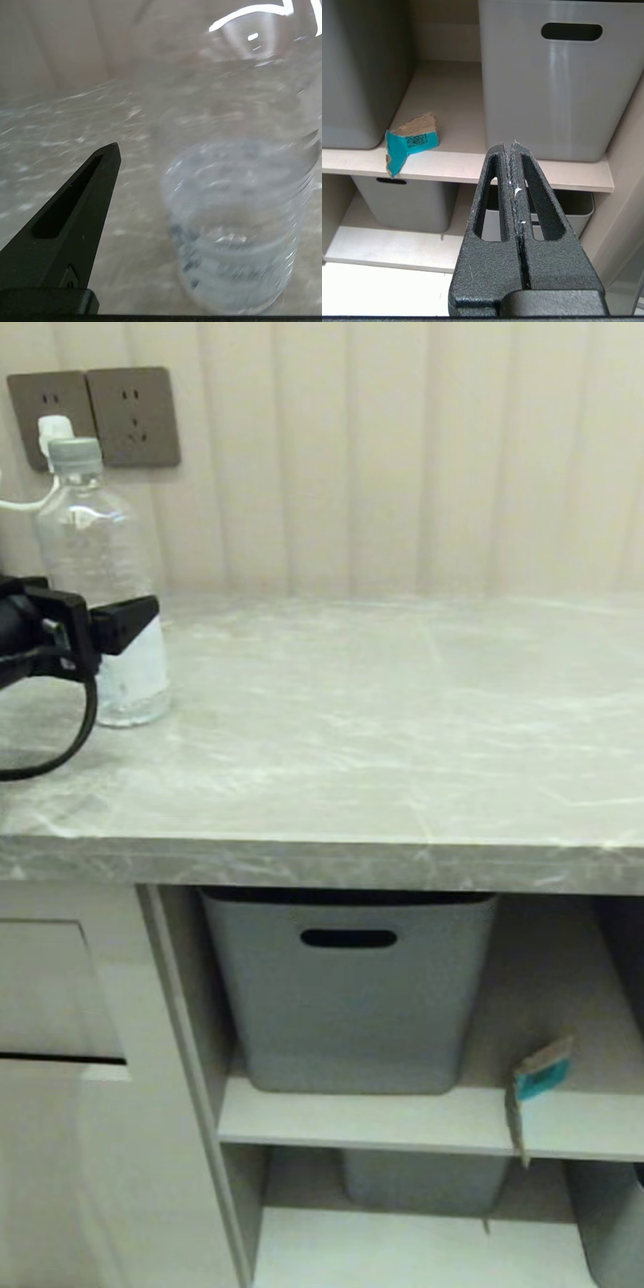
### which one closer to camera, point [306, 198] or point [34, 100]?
Point [306, 198] is in front.

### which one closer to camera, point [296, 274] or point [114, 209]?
Point [296, 274] is in front.

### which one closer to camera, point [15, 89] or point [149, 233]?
Point [149, 233] is in front.

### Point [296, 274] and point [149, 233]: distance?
It comes to 0.108 m.

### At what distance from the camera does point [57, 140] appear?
It's about 0.360 m away.

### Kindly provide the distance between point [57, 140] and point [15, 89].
approx 0.119 m

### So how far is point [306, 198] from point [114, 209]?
Just about 0.158 m.

